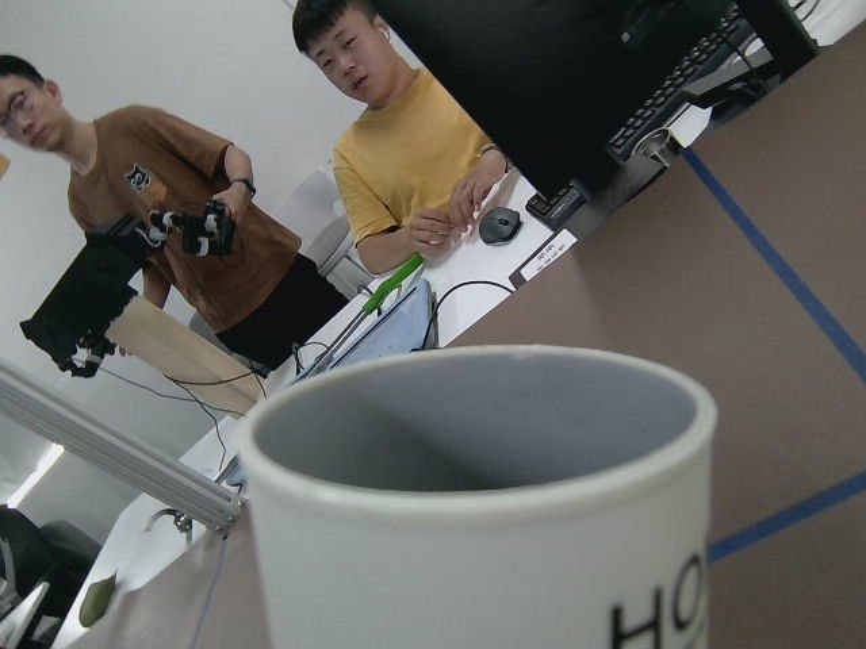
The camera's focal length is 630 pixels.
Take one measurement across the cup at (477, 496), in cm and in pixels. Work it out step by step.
True span ≈ 7.4 cm
Edge pixels: (248, 496), (711, 496)
Apparent span = 711 - 248 = 463 px
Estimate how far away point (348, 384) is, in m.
0.14
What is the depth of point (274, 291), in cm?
189.7
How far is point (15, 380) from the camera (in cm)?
79.1
